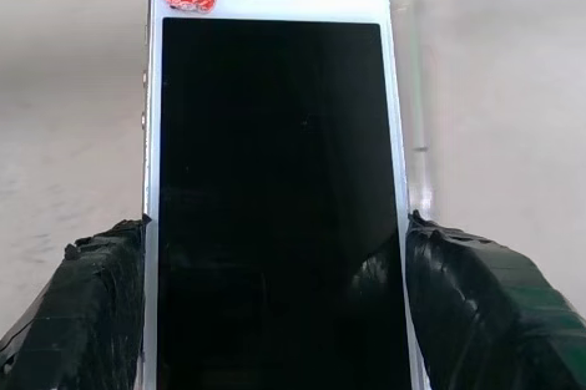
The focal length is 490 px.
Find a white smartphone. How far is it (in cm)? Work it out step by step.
Pixel: (284, 378)
Opposite edges: (147, 230), (404, 230)
Size in pixels = 404 - 147 = 257 px
Actual size ≈ 5.3 cm
Depth = focal length · actual size / size in pixels = 490 · 5.3 / 257 = 10.1 cm
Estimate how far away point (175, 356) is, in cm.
9.5
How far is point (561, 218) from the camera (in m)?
0.120
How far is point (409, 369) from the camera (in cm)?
9.4
